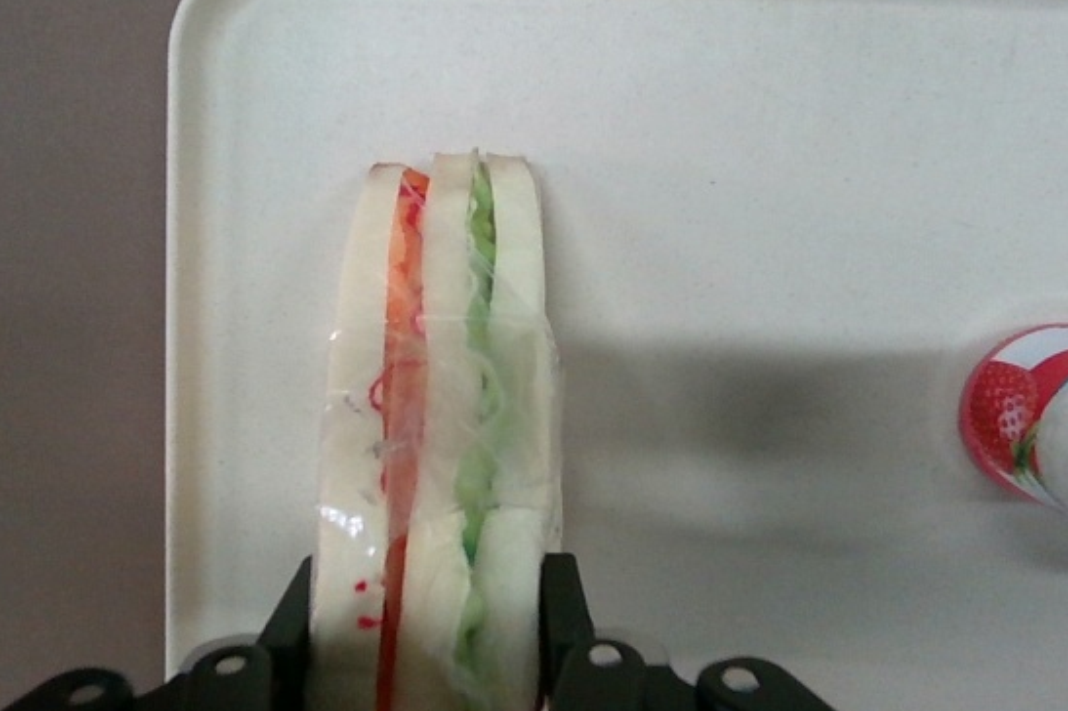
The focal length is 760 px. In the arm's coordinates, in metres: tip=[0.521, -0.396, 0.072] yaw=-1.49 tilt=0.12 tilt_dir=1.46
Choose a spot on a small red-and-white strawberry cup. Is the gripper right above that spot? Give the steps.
Small red-and-white strawberry cup: at (1037, 420)
Going straight down, the gripper lands at: (432, 556)
Offset right in the picture ~ 0.139 m
Offset up in the picture ~ 0.024 m
Picture right, in the arm's axes = (cos(yaw), sin(yaw)) = (cos(-1.49), sin(-1.49)) = (0.081, -0.997)
Picture up, in the arm's axes = (-sin(yaw), cos(yaw)) = (0.997, 0.081)
Move = offset right * picture right + offset up * picture up = 0.139 * (0.081, -0.997) + 0.024 * (0.997, 0.081) = (0.035, -0.137) m
Target = tip + move = (0.521, -0.396) + (0.035, -0.137) = (0.556, -0.533) m
Length of the move = sqrt(0.035**2 + (-0.137)**2) = 0.141 m
Lined up (within 0.02 m)? 0.141 >= 0.02, so no
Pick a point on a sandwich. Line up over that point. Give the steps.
Sandwich: at (444, 479)
Going straight down, the gripper lands at: (432, 556)
Offset right in the picture ~ 0.006 m
Offset up in the picture ~ 0.024 m
Picture right, in the arm's axes = (cos(yaw), sin(yaw)) = (cos(-1.49), sin(-1.49)) = (0.081, -0.997)
Picture up, in the arm's axes = (-sin(yaw), cos(yaw)) = (0.997, 0.081)
Move = offset right * picture right + offset up * picture up = 0.006 * (0.081, -0.997) + 0.024 * (0.997, 0.081) = (0.024, -0.004) m
Target = tip + move = (0.521, -0.396) + (0.024, -0.004) = (0.545, -0.400) m
Length of the move = sqrt(0.024**2 + (-0.004)**2) = 0.024 m
Already lined up (within 0.02 m)? 0.024 >= 0.02, so no
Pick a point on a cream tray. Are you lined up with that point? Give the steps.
Cream tray: at (737, 127)
Going straight down, the gripper lands at: (432, 556)
Offset right in the picture ~ 0.075 m
Offset up in the picture ~ 0.096 m
Picture right, in the arm's axes = (cos(yaw), sin(yaw)) = (cos(-1.49), sin(-1.49)) = (0.081, -0.997)
Picture up, in the arm's axes = (-sin(yaw), cos(yaw)) = (0.997, 0.081)
Move = offset right * picture right + offset up * picture up = 0.075 * (0.081, -0.997) + 0.096 * (0.997, 0.081) = (0.102, -0.067) m
Target = tip + move = (0.521, -0.396) + (0.102, -0.067) = (0.623, -0.463) m
Length of the move = sqrt(0.102**2 + (-0.067)**2) = 0.122 m
Lined up (within 0.02 m)? 0.122 >= 0.02, so no
